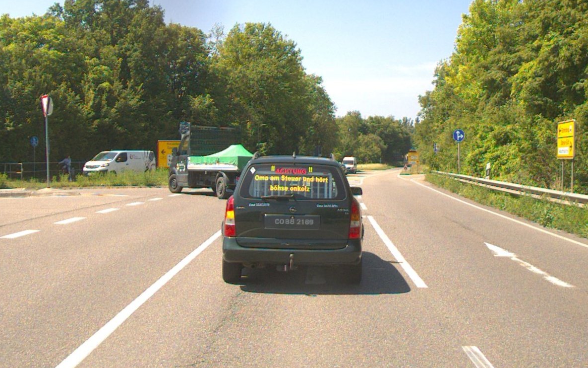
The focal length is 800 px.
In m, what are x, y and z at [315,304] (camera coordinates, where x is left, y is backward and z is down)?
(-0.21, -8.16, 1.16)

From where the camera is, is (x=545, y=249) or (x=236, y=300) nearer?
(x=236, y=300)

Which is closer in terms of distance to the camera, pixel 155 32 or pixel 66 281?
pixel 66 281

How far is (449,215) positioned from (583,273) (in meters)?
10.1

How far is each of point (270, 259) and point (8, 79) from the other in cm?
4726

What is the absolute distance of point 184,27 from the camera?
7438 centimetres

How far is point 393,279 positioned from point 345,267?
0.69m

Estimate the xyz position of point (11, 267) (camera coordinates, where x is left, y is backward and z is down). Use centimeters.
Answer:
(360, -1038, 101)

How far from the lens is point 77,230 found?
1518cm

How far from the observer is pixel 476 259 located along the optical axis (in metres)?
11.9

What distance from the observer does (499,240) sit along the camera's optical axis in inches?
583

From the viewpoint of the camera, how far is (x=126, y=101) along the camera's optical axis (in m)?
61.0

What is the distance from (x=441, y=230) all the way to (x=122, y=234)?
6356 millimetres

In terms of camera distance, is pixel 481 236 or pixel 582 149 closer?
pixel 481 236

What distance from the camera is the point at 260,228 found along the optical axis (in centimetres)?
874

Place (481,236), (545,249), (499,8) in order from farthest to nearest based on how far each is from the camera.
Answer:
(499,8) > (481,236) > (545,249)

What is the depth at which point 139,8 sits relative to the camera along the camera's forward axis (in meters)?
67.4

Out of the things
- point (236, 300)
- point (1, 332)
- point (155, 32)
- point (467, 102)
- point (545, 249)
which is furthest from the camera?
point (155, 32)

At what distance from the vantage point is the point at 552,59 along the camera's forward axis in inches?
1225

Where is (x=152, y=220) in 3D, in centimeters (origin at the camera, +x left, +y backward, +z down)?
(305, -1744, 75)

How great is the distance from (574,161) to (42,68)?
128 ft

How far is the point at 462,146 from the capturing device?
151ft

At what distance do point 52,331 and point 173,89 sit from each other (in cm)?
6829
